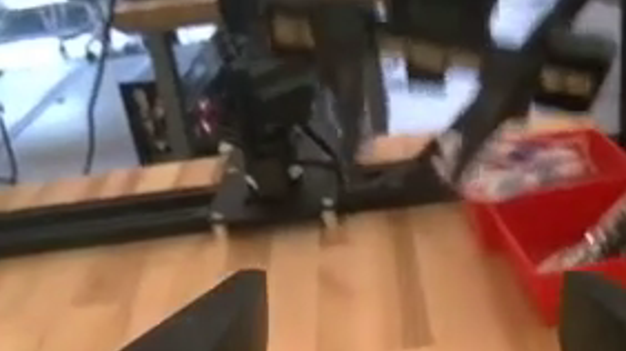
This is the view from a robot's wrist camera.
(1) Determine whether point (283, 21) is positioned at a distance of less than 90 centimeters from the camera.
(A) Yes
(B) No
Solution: A
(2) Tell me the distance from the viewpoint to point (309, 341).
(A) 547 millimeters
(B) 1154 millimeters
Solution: A
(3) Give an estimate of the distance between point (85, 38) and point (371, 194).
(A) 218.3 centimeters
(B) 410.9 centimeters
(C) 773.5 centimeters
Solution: B
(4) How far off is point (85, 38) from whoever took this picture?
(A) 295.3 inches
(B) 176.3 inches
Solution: B
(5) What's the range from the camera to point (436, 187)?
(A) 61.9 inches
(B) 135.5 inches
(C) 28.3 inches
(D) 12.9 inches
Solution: C
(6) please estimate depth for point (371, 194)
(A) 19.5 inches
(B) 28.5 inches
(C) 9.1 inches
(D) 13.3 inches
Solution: B
